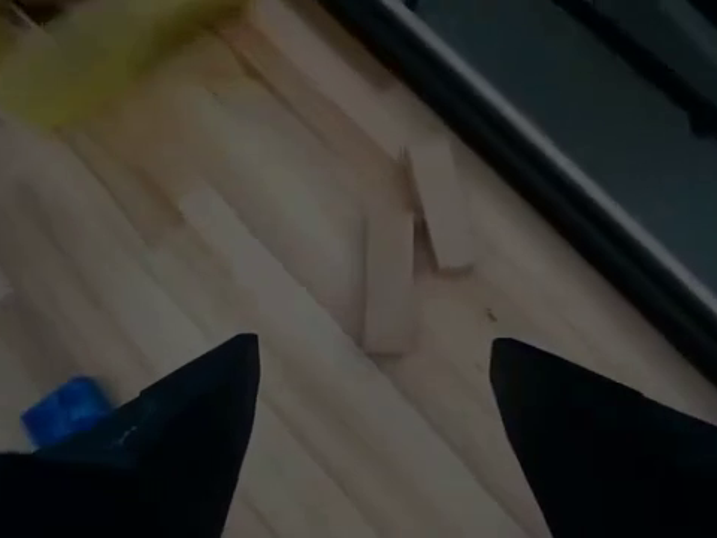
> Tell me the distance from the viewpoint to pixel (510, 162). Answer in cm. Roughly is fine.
I'd estimate 29 centimeters.
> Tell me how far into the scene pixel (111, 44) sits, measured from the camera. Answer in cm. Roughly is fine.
It's 26 centimeters away.
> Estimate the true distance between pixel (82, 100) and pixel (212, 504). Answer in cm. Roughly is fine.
About 28 centimeters apart.
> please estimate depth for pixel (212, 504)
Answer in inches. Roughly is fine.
It's roughly 3 inches from the lens.
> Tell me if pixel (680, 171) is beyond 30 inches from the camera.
Yes.
